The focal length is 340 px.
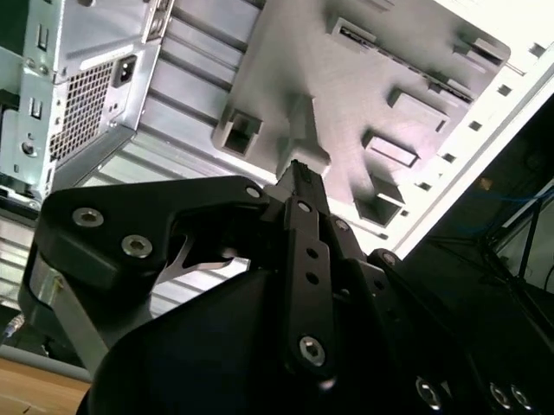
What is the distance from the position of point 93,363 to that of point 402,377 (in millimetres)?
63

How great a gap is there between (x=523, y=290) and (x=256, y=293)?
4.431 ft

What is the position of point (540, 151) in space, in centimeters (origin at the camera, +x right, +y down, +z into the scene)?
(91.1, -18.2, 116.6)

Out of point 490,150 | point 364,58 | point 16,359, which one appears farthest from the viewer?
point 16,359

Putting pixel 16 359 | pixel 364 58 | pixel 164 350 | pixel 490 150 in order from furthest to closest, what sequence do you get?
1. pixel 16 359
2. pixel 490 150
3. pixel 364 58
4. pixel 164 350

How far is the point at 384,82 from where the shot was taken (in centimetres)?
32.0

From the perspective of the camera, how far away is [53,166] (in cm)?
20.6

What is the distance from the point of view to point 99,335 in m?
0.067

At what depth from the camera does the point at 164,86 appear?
33.7 centimetres

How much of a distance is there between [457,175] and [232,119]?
0.252 metres

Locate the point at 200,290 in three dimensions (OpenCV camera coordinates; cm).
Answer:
(-10.7, 12.2, 48.5)

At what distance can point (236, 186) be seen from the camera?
0.382 ft

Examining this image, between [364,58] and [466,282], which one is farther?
[466,282]

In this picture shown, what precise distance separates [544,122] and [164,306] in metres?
1.286

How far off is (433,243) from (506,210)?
27.7 cm

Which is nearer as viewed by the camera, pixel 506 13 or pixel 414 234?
pixel 506 13

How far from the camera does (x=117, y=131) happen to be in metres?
0.331

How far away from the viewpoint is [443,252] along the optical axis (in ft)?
4.472

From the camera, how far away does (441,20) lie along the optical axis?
0.959 ft

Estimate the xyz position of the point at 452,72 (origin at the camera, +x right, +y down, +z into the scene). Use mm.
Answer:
(163, -122, 313)

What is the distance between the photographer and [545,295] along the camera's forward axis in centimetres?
141.8

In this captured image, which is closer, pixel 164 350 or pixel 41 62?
pixel 164 350

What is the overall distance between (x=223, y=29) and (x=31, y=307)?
29.1 cm
